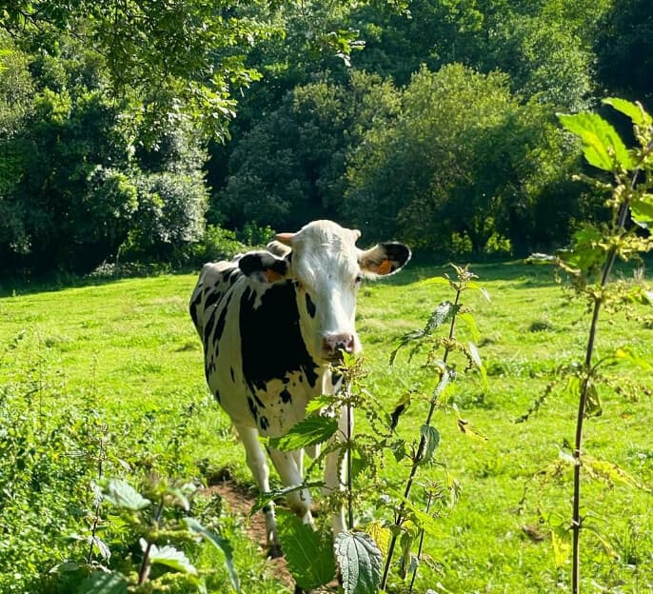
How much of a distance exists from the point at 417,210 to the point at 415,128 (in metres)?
3.78

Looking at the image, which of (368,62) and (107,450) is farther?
(368,62)

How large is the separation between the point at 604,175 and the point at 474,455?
20416 mm

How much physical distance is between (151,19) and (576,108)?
3938cm

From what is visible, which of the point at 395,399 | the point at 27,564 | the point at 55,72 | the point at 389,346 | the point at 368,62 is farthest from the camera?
the point at 368,62

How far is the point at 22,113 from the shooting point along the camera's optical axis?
33125 millimetres

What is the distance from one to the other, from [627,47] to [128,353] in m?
25.4

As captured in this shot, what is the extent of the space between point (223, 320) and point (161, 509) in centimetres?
531

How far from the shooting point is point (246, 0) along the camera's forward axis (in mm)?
8086

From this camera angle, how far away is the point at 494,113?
34.5 m

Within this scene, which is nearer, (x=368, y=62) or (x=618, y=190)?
(x=618, y=190)

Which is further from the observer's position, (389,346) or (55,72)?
(55,72)

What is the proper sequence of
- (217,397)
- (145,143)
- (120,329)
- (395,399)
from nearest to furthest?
(217,397) < (145,143) < (395,399) < (120,329)

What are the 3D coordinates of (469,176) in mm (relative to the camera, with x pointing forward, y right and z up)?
(34125, 6136, 5157)

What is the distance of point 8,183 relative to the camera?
31.1 metres

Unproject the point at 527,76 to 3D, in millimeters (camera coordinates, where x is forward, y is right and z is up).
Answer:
(51219, 12941, 14165)

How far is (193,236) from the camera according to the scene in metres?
37.2

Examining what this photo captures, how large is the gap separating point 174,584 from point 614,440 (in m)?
8.06

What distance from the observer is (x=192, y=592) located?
4.76 meters

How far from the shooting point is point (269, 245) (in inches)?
239

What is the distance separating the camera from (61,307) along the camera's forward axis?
2492 cm

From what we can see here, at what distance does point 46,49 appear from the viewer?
8156 mm

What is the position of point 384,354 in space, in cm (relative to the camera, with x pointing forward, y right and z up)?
(1415, 102, -102)
